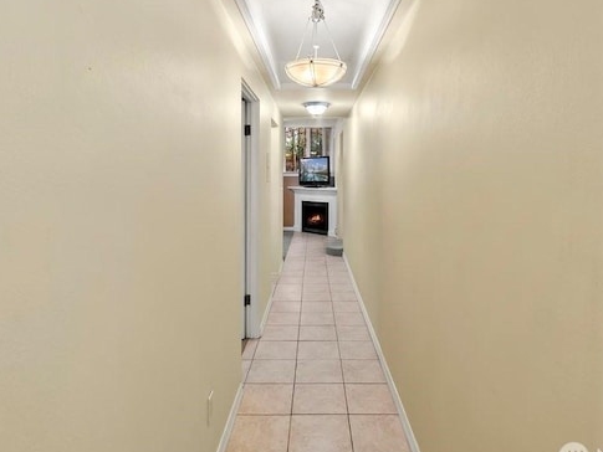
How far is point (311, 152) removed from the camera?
1126cm

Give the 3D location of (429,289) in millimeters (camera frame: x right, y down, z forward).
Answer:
(602, 301, 2043)

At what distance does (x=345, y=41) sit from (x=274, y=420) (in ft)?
9.89

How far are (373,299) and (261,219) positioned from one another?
4.25ft

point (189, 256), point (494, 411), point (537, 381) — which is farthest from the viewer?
point (189, 256)

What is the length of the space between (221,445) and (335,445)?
0.62 m

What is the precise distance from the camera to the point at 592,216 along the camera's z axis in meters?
0.85

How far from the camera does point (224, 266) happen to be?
2.44 meters

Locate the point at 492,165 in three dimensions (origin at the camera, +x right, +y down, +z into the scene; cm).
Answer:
(59, -18, 133)

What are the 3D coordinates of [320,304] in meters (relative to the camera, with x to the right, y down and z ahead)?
(0.22, 0.91, 5.02)

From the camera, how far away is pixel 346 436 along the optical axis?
2499mm

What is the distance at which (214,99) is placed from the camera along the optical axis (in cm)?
214

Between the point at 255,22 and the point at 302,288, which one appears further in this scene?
the point at 302,288

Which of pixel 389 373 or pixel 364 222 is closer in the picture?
pixel 389 373

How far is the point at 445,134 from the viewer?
1795 millimetres

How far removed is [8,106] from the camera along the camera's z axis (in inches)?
26.9

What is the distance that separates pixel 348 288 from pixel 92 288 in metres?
4.93

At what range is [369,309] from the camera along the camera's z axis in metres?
4.22

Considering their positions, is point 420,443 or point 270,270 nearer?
point 420,443

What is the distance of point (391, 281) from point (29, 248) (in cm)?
261

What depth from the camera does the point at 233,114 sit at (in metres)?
2.63

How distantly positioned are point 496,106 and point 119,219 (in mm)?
1101

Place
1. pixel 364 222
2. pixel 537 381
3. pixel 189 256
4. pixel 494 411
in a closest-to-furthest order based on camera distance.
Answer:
1. pixel 537 381
2. pixel 494 411
3. pixel 189 256
4. pixel 364 222
